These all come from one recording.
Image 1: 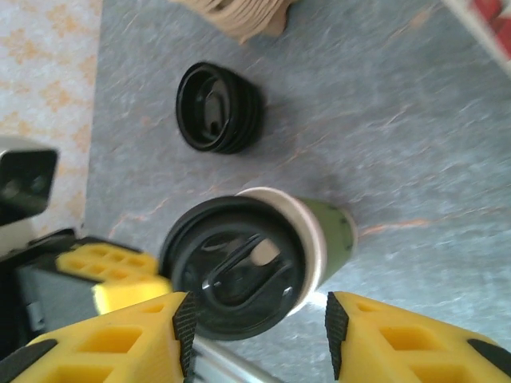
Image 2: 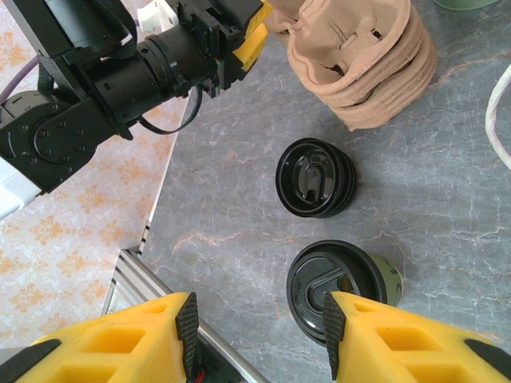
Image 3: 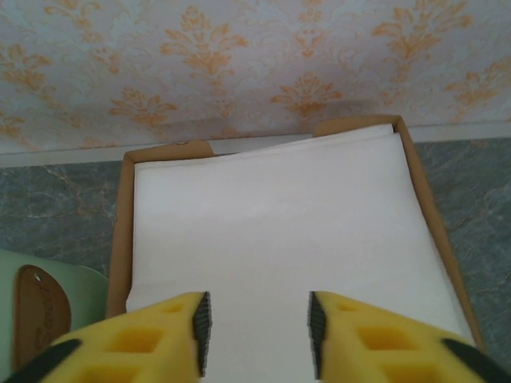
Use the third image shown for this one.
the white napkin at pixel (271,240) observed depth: 8.5 inches
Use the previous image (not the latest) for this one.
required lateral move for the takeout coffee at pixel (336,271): Right
